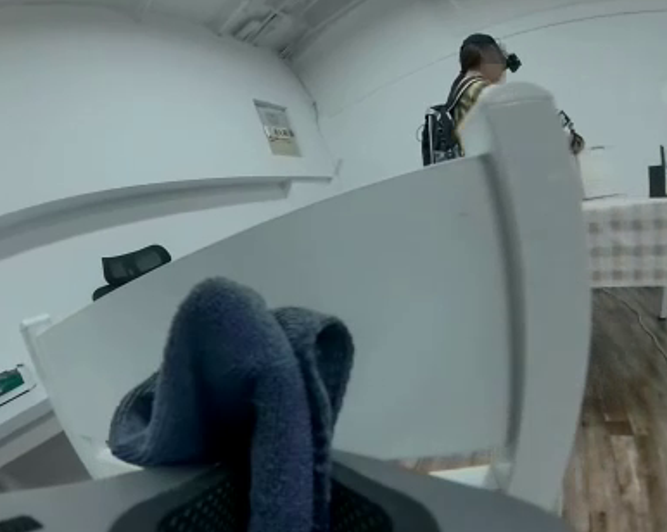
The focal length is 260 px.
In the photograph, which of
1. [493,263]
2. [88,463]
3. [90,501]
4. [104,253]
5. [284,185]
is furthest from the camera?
[284,185]

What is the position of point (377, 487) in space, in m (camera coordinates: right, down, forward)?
(0.012, 0.049, 0.047)

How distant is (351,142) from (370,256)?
2.891m

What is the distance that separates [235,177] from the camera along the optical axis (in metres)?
1.772

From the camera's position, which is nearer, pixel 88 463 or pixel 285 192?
pixel 88 463

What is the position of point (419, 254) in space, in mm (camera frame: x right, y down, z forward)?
(28, -4, 87)

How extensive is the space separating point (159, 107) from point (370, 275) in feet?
6.491

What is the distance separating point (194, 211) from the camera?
1.597m

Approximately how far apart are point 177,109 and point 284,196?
110.2 centimetres

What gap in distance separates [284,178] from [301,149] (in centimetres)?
46.1

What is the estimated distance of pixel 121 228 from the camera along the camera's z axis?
119.7 cm

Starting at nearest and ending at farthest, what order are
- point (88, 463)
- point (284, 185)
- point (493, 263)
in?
point (493, 263) → point (88, 463) → point (284, 185)

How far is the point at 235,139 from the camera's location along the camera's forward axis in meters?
1.855

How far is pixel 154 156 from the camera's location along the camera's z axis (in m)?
1.307

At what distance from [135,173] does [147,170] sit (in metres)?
0.077

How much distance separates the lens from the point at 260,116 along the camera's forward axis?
83.82 inches

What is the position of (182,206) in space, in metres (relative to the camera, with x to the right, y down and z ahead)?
(-0.947, -0.419, 1.534)

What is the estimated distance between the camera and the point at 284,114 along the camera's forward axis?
2401 millimetres

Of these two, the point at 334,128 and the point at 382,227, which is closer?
the point at 382,227

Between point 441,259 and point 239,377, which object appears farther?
point 441,259

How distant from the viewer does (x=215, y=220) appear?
1712 mm

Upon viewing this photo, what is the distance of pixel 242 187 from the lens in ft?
6.457

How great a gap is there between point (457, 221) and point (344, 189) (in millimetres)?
2863
